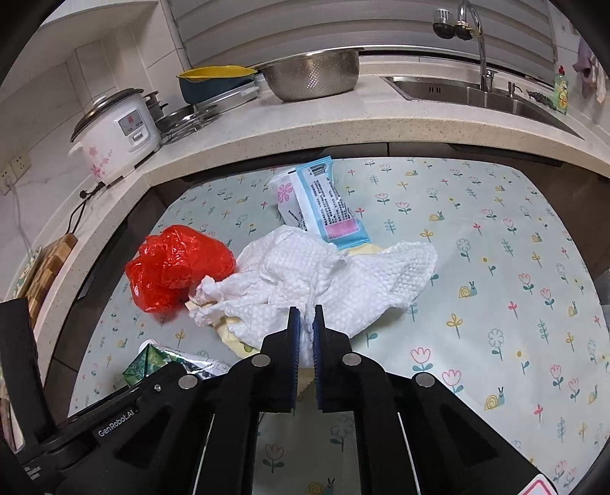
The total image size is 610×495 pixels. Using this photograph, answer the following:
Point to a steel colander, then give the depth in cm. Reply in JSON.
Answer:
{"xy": [311, 74], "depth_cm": 39.7}

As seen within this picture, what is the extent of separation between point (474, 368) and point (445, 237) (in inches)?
5.29

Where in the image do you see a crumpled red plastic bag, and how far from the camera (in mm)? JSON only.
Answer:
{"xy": [175, 263], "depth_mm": 174}

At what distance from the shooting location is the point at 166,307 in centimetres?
20.5

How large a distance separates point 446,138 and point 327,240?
0.891 ft

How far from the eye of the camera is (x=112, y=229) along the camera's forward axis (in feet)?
1.131

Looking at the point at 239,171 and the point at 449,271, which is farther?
the point at 239,171

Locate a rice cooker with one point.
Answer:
(114, 137)

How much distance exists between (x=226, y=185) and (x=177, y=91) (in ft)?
2.578

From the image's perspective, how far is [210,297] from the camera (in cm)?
16.3

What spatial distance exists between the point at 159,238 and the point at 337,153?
29.4 cm

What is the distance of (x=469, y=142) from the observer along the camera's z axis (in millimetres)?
281

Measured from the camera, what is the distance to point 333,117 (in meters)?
0.325

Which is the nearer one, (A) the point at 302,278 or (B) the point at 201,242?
(A) the point at 302,278

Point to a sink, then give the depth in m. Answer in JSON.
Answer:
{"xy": [477, 95], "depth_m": 0.512}

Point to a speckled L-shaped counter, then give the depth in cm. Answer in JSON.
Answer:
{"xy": [305, 126], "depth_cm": 32.3}

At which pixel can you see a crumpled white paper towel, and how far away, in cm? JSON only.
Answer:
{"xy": [313, 274], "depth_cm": 15.0}

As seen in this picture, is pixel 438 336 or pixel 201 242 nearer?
pixel 438 336

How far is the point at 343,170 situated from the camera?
1.112 ft

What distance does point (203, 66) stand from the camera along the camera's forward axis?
679 mm

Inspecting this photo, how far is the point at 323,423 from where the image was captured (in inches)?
5.23

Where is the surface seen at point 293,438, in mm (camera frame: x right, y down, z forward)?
(-9, 127, 129)

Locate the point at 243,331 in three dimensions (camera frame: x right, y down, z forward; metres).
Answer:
(-0.042, 0.049, 0.146)
